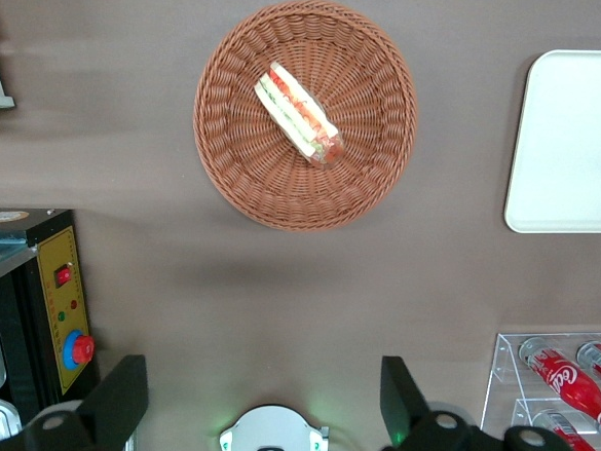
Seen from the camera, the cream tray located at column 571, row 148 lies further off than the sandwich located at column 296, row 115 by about 12.8 centimeters.
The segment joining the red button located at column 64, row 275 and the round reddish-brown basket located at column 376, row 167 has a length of 47.4 centimeters.
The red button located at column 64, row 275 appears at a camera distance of 56.6 centimeters.
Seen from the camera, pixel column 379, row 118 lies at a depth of 56.8 centimeters.
